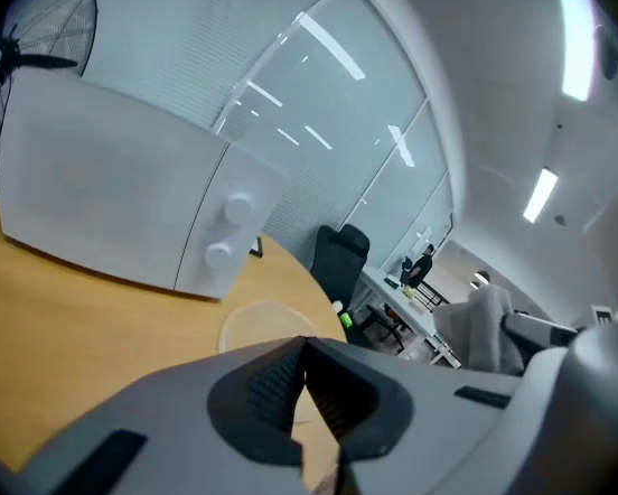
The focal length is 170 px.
1. If I'm looking through this camera, how far away is the point at 358,221 in inches? Round it. Answer in a sentence.
The estimated depth of the point at 358,221 from the camera is 57 in.
2. If I'm looking through this camera, how far away is the plate at pixel 265,320 in inches? Round it. Answer in a sentence.
The estimated depth of the plate at pixel 265,320 from the camera is 13 in.
3. If I'm looking through this camera, how far away is the point at 187,194 in inches? Round it. Answer in a sentence.
The estimated depth of the point at 187,194 from the camera is 7 in.
